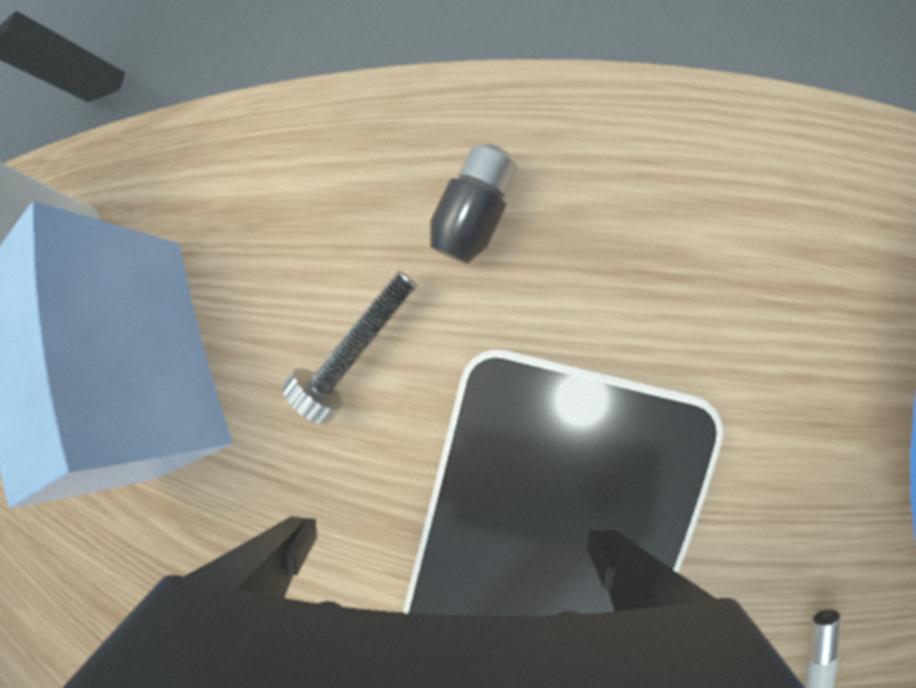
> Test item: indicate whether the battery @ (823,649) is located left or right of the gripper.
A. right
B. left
A.
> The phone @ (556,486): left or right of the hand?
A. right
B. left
A.
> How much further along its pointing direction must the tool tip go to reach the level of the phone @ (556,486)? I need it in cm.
1.4 cm.
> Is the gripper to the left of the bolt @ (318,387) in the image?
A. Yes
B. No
B.
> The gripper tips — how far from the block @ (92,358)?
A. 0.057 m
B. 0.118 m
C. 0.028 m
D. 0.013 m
B.
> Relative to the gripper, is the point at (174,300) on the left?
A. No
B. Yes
B.
